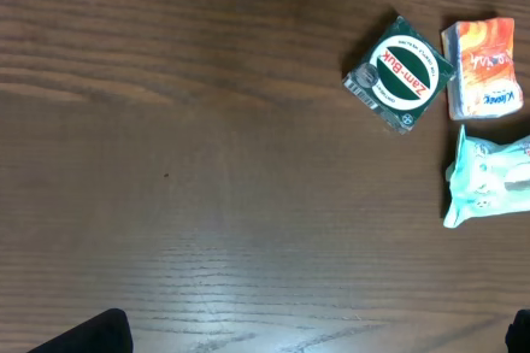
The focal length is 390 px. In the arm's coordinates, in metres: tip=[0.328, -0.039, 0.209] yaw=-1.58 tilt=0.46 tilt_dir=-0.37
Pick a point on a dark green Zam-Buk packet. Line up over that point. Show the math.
Dark green Zam-Buk packet: pixel (402, 74)
Where the gripper would land: (265, 229)
Error right in the picture ≈ 0.100 m
Error up in the picture ≈ 0.121 m
Picture right, in the arm's axes = (cos(yaw), sin(yaw)) = (cos(-1.58), sin(-1.58)) = (-0.009, -1.000)
Picture up, in the arm's axes = (-sin(yaw), cos(yaw)) = (1.000, -0.009)
Move = error right * picture right + error up * picture up = 0.100 * (-0.009, -1.000) + 0.121 * (1.000, -0.009) = (0.120, -0.101) m
Target = tip + move = (0.328, -0.039) + (0.120, -0.101) = (0.448, -0.140) m
Distance to move = sqrt(0.120^2 + (-0.101)^2) = 0.157 m
Lined up before moving (within 0.02 m)? 0.157 >= 0.02, so no
